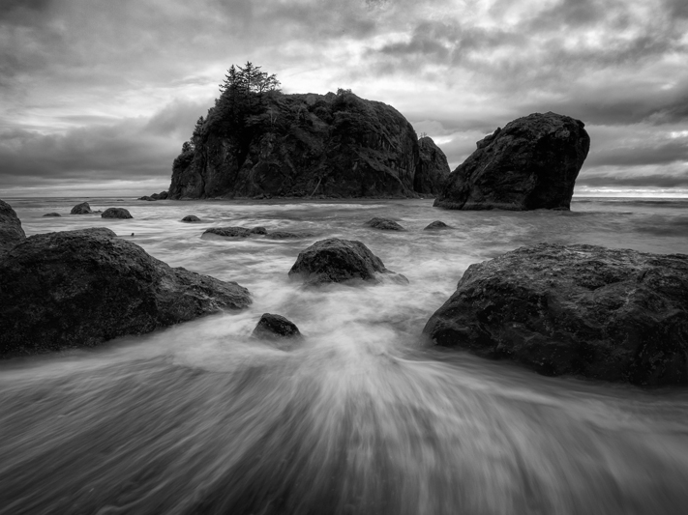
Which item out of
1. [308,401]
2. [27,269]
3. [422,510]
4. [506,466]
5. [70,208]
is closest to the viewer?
[422,510]

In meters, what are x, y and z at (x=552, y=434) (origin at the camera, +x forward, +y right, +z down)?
(1.96, 1.12, 0.95)

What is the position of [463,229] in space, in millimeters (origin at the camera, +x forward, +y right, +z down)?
(10842, 3553, -845)

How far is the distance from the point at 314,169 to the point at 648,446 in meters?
39.0

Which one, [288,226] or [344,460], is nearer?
[344,460]

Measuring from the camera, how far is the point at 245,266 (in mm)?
6054

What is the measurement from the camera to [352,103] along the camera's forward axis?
4247cm

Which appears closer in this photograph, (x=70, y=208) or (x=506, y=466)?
(x=506, y=466)

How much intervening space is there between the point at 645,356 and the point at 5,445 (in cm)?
362

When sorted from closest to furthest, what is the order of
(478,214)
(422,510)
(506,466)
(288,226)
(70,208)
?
(422,510) < (506,466) < (288,226) < (478,214) < (70,208)

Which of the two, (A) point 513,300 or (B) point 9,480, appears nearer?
(B) point 9,480

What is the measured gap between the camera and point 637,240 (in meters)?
9.72

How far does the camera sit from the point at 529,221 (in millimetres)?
13003

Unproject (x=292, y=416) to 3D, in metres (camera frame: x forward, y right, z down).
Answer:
(2.13, -0.31, 0.95)

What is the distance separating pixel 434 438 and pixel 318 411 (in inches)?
26.9

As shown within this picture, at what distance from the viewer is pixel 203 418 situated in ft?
6.88

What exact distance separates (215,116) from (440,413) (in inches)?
1679

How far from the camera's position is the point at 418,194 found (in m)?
48.3

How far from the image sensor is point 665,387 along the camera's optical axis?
7.06ft

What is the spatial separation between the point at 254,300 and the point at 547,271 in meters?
2.99

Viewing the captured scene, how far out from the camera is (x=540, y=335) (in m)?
2.46

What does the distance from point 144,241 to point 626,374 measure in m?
9.25

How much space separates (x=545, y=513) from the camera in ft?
4.95
